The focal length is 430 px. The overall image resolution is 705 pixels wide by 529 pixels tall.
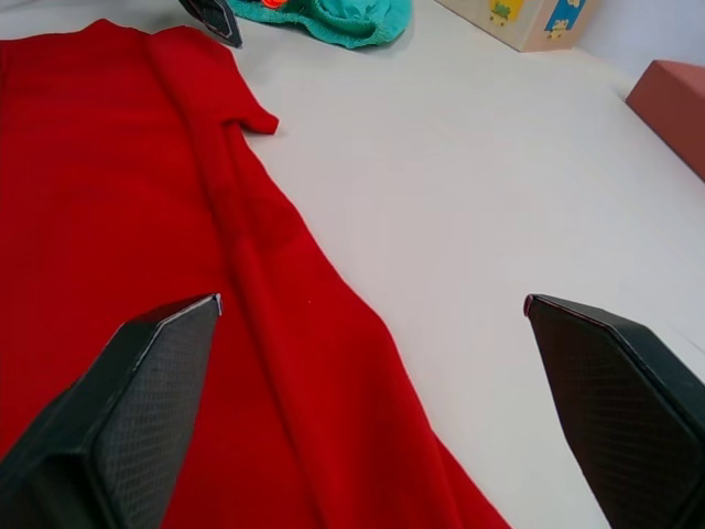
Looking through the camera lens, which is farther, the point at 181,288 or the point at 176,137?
the point at 176,137

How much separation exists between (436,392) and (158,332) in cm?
14.3

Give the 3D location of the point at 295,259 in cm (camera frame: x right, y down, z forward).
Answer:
(-2.9, 0.0, 21.9)

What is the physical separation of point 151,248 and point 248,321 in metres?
0.063

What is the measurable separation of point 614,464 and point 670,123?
495mm

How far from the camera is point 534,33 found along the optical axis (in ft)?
1.787

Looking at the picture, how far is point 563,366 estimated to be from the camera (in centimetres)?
8.7

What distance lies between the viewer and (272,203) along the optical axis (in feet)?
0.801

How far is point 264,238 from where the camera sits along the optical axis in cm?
22.6

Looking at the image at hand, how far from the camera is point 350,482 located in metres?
0.155

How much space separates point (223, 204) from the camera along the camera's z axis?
235 millimetres

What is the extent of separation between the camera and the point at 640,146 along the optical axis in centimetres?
41.6

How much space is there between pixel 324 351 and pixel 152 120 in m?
0.193

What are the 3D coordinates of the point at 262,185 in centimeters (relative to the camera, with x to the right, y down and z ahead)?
(-5.3, -4.4, 25.4)

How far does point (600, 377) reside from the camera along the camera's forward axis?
74mm

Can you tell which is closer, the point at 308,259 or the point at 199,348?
the point at 199,348

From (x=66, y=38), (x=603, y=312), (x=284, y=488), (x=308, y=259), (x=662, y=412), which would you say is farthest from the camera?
(x=66, y=38)

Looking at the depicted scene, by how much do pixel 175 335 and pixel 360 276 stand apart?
15.7 cm

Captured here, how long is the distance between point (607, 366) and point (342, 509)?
11.3 cm

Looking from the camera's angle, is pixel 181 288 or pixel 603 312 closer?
pixel 603 312

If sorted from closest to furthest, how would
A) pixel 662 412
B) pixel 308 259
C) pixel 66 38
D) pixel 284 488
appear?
pixel 662 412, pixel 284 488, pixel 308 259, pixel 66 38

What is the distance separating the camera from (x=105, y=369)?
6.2 cm

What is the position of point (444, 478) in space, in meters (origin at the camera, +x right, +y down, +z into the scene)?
(0.033, 0.079, 0.156)
